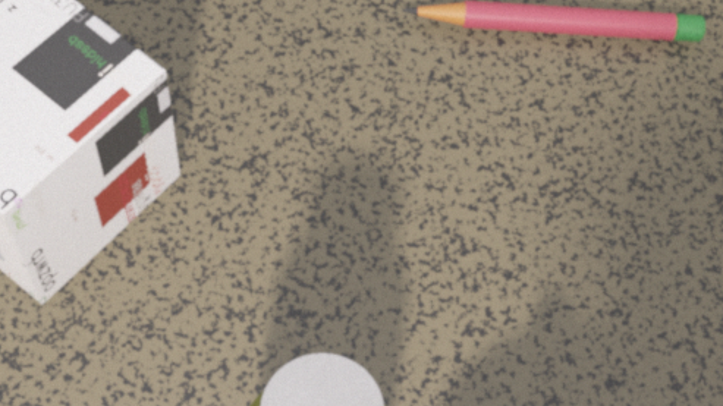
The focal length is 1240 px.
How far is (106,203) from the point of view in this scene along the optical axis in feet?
1.339

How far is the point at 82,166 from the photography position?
0.378 meters

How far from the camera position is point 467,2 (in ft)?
1.558

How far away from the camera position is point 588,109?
468 mm

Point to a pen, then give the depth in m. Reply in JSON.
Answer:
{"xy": [568, 19], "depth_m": 0.475}

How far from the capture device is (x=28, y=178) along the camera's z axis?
362 millimetres

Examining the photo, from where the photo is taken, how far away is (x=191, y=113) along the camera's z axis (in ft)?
1.495

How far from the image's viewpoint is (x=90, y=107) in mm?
374

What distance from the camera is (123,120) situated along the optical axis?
0.382 metres
